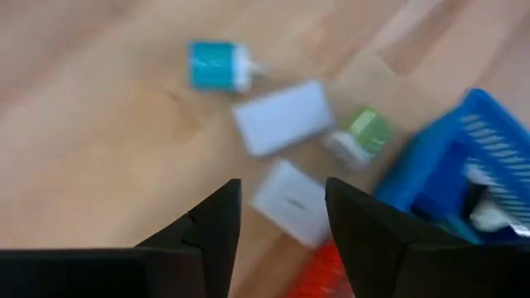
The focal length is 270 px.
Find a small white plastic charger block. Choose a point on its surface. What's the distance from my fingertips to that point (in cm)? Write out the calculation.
Where the fingertips would meet: at (289, 192), depth ≈ 10.9 cm
Small white plastic charger block: at (287, 115), depth ≈ 18.2 cm
Ahead = object depth - fingertip depth = 18.2 - 10.9 = 7.3 cm
Right of the fingertips ≈ 0.6 cm
Down from the fingertips ≈ -3.9 cm
Straight-line distance = √(ahead² + right² + down²) = √(7.3² + 0.6² + (-3.9)²) = 8.3 cm
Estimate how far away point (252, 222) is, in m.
0.183
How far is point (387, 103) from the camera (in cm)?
21.5
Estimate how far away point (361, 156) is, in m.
0.173
